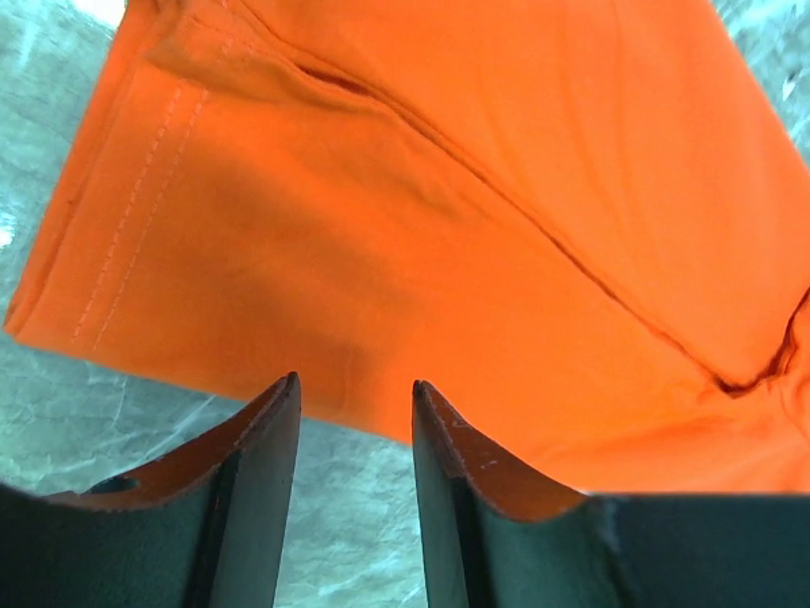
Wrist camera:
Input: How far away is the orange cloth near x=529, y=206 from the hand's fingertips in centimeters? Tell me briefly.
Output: My estimate: 10.8 cm.
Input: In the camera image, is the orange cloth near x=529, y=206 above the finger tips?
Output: Yes.
